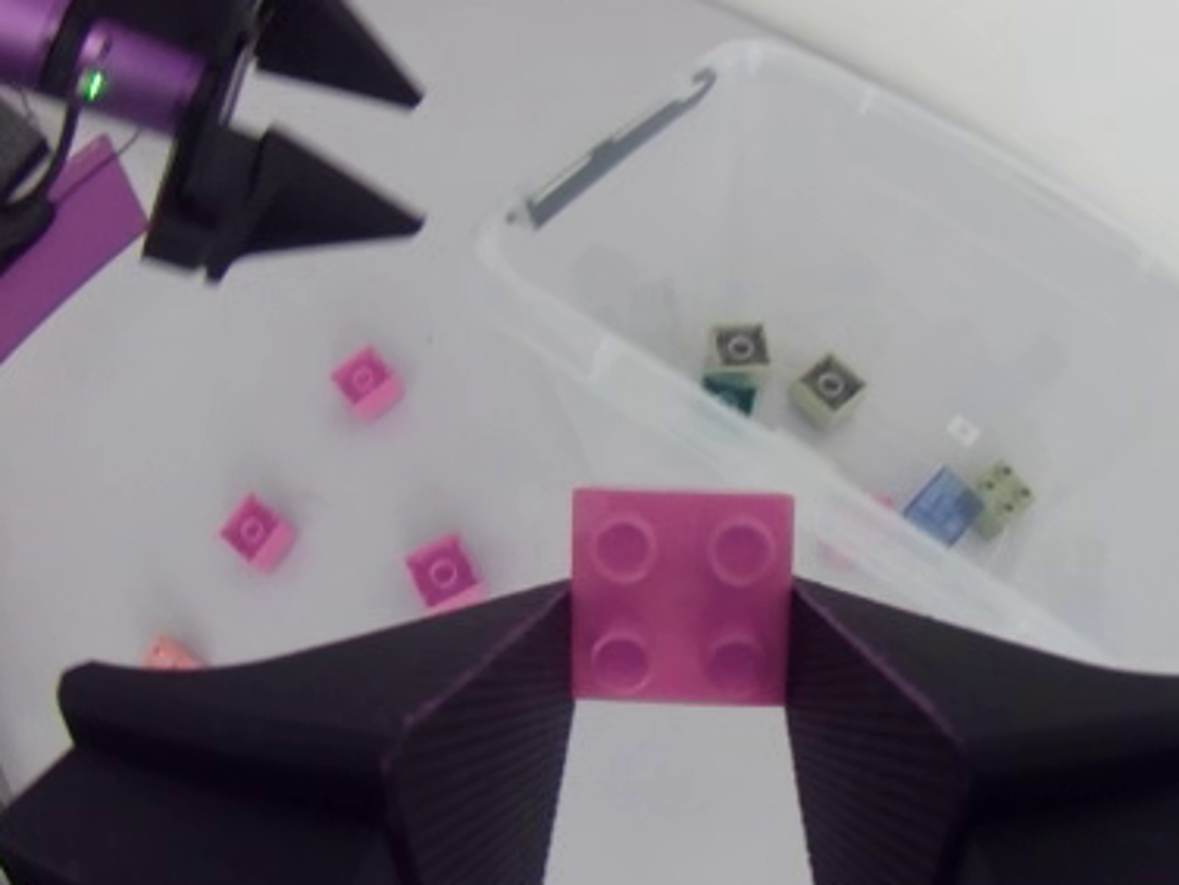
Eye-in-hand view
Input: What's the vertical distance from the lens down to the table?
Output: 34.7 cm
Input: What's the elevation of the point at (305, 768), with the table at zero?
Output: 30.3 cm
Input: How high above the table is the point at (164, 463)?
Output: 0.0 cm
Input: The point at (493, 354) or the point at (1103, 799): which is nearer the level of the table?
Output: the point at (493, 354)
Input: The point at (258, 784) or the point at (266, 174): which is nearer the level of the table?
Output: the point at (266, 174)
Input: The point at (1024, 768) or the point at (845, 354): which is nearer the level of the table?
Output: the point at (845, 354)
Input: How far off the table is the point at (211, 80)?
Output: 24.4 cm
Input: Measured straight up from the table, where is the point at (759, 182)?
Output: 10.8 cm
